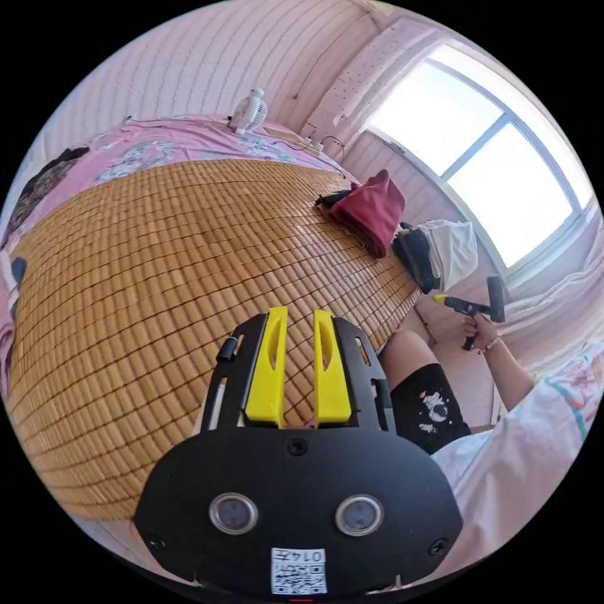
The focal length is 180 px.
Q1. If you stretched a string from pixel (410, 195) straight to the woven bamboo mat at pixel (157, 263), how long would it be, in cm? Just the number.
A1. 154.3

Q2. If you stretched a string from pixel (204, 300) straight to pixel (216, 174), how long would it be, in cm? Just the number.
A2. 40.6

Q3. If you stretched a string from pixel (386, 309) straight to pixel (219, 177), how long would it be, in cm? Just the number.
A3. 58.4

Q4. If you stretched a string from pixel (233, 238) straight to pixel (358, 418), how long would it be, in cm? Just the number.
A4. 35.3

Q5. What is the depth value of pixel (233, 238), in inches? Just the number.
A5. 12.5

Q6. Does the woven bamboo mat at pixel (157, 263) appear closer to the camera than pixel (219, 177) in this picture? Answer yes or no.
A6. Yes.

